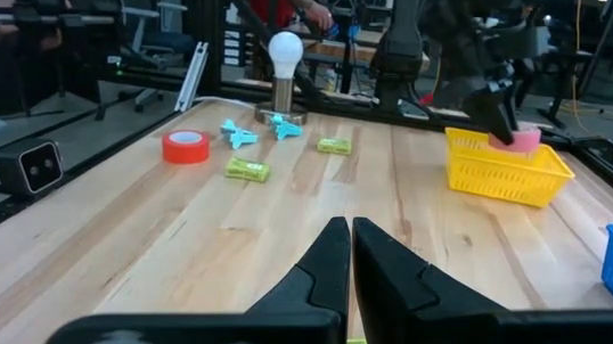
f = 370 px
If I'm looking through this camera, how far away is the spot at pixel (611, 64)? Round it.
~379 cm.
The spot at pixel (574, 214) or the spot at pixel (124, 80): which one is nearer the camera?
The spot at pixel (574, 214).
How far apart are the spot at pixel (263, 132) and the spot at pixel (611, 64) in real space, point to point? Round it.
~471 cm.
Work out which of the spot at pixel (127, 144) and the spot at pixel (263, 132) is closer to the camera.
The spot at pixel (127, 144).
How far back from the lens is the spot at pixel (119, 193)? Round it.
~41 cm.
